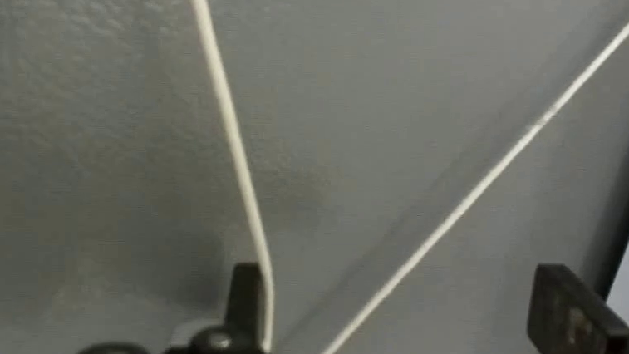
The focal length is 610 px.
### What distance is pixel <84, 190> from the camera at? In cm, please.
14.0 cm, roughly.

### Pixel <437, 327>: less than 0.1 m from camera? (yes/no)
No.

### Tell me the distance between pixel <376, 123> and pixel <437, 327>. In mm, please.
88 mm

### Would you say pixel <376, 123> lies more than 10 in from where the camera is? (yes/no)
No.

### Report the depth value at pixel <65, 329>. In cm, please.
Around 14.3 cm.

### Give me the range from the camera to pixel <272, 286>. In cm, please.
The depth is 17.9 cm.

